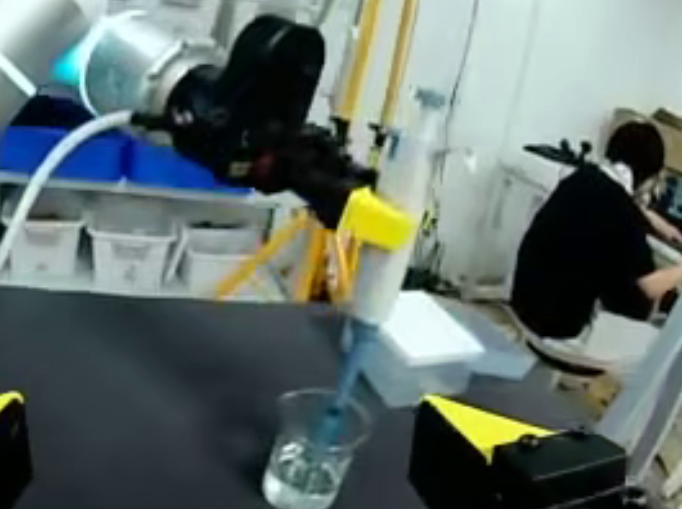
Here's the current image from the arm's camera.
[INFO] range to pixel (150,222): 1.9 m
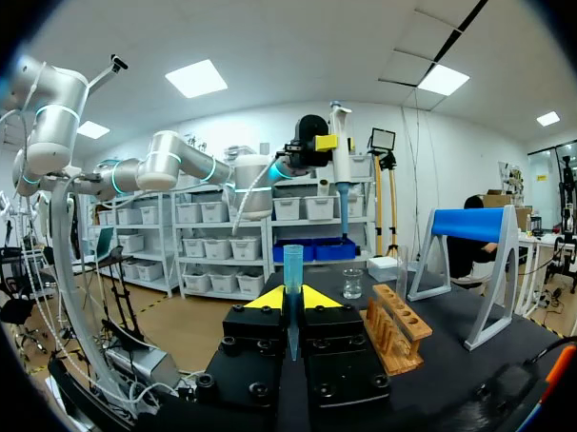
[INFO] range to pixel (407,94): 2.1 m
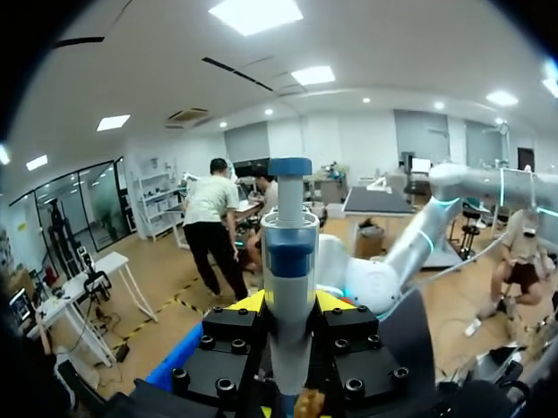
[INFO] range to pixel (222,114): 4.0 m
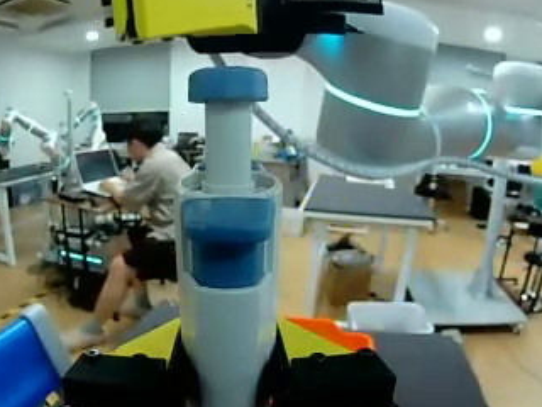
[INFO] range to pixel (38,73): 4.5 m
